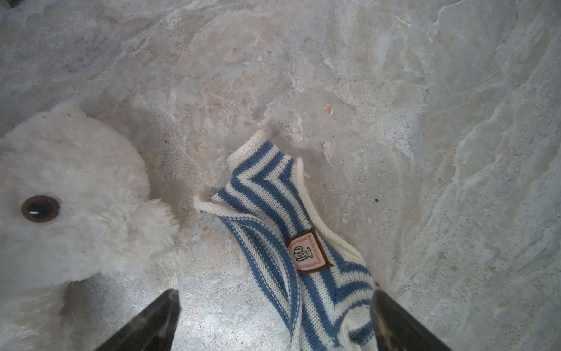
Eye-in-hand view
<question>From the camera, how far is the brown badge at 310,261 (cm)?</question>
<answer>17.2 centimetres</answer>
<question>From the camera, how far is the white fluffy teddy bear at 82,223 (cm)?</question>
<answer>13.1 centimetres</answer>
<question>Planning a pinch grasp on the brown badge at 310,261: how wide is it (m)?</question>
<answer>0.028 metres</answer>
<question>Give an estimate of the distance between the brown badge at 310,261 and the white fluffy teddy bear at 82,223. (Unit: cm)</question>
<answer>16.9 centimetres</answer>
